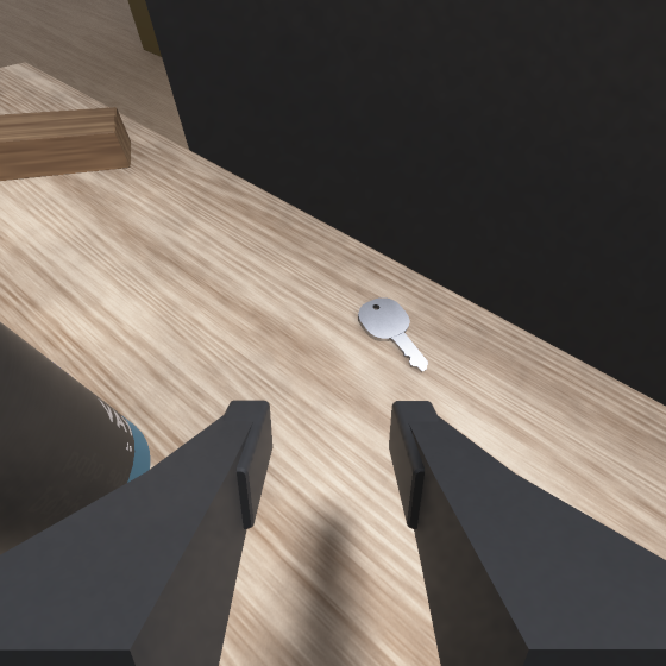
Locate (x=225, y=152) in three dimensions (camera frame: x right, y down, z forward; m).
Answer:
(-0.162, -0.272, 0.498)

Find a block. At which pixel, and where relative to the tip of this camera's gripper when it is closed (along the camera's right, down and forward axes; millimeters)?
(62,143), offset (-182, -154, 129)

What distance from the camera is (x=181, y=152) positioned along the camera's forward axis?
26.3cm

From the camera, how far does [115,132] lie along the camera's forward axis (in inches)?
9.04

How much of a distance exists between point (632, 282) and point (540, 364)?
0.193 m

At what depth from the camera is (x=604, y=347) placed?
1.095ft

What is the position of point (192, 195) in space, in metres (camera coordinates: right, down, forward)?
(-0.099, -0.097, 0.233)

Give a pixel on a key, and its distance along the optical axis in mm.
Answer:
(390, 328), 174 mm

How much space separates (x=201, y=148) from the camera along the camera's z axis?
52.6 centimetres

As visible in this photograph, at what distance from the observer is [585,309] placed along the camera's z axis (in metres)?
0.321

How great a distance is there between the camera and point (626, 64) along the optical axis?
0.206 meters

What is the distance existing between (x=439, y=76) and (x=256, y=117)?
24.3cm

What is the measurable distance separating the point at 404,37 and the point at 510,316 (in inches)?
11.28

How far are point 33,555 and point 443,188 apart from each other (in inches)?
14.39

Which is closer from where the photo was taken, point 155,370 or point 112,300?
point 155,370

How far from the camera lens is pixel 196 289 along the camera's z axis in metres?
0.185

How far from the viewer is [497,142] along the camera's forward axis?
10.81 inches

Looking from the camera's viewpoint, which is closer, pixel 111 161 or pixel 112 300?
pixel 112 300
